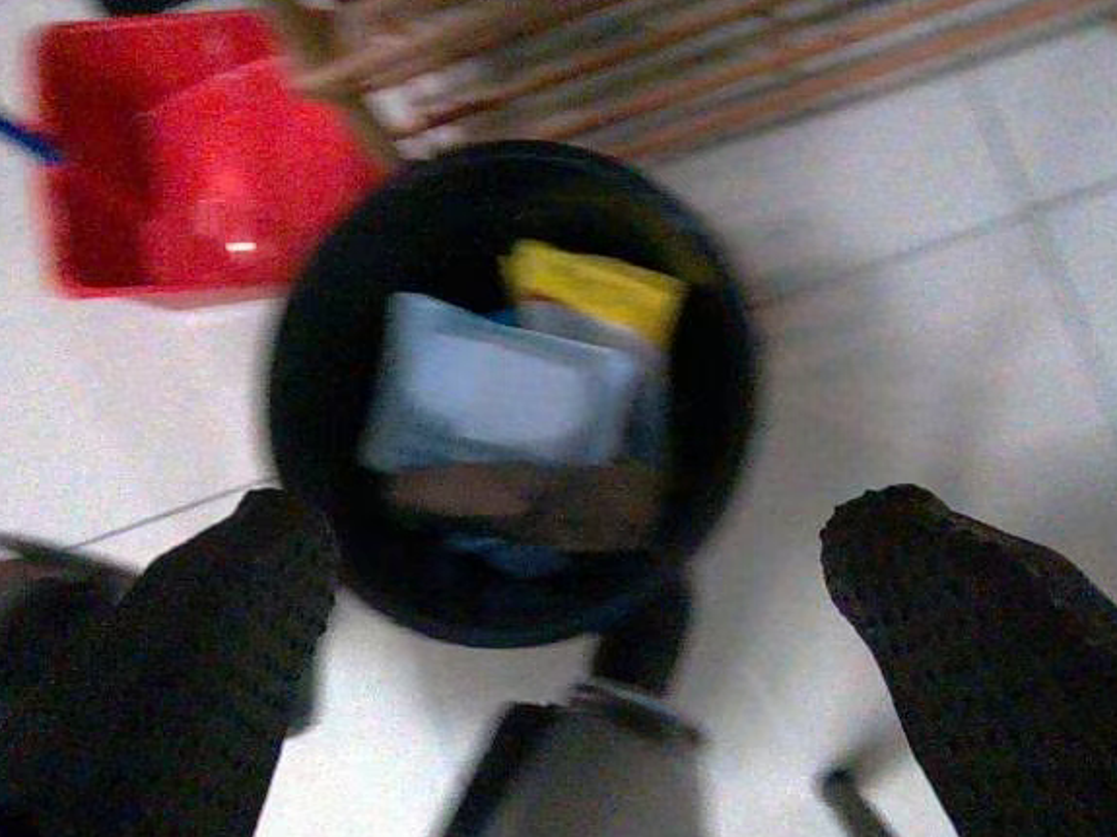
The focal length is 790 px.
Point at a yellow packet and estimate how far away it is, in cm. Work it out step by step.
Position in the image: (616, 292)
Edges: (582, 311), (600, 257)
Apparent size = sqrt((600 - 582)^2 + (311 - 257)^2) = 57 px
Actual size ≈ 3.7 cm
Depth = focal length * actual size / apparent size = 790 * 3.7 / 57 = 51.3 cm
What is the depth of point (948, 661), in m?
0.078
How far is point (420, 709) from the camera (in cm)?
63.0
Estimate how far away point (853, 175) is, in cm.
61.6
